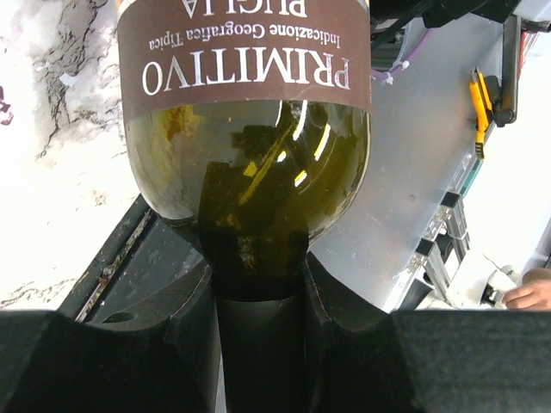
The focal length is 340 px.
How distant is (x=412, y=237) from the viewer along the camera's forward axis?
623 mm

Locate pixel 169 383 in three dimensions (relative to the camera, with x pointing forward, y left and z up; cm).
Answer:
(6.2, 2.0, -3.2)

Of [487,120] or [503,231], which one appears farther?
[503,231]

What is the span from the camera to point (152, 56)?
7.7cm

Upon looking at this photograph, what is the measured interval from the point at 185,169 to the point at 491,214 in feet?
8.515

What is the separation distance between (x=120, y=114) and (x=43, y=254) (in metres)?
0.095

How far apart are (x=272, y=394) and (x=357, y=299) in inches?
1.46

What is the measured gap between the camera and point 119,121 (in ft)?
0.674

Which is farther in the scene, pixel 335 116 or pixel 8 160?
pixel 8 160

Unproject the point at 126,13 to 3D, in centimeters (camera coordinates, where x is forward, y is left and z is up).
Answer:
(8.3, 3.8, 4.9)

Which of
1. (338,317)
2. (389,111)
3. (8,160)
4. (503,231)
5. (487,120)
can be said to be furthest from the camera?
(503,231)

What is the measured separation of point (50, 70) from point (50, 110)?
0.066 feet

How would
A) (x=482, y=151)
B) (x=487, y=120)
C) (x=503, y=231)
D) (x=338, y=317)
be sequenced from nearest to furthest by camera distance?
(x=338, y=317)
(x=487, y=120)
(x=482, y=151)
(x=503, y=231)

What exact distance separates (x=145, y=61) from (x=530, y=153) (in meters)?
2.673

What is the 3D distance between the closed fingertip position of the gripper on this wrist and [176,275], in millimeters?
149

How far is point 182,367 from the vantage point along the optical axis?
66 millimetres

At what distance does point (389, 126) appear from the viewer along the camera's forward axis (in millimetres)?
434

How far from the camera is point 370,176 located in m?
0.442

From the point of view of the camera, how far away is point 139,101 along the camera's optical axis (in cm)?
8.2

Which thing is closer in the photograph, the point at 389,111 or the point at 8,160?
the point at 8,160

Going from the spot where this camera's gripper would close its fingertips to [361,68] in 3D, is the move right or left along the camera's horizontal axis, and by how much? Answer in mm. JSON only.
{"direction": "right", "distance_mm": 28}

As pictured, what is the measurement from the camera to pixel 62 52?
17.5 cm

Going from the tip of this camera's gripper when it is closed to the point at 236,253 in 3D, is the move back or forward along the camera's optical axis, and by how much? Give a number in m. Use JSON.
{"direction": "back", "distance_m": 0.058}

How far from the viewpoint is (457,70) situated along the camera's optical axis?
0.528 meters

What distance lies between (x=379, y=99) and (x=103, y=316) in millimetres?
357

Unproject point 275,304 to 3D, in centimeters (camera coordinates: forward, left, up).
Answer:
(9.8, 0.1, -2.7)

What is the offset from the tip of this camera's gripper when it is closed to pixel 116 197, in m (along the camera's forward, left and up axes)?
(0.070, 0.099, 0.027)
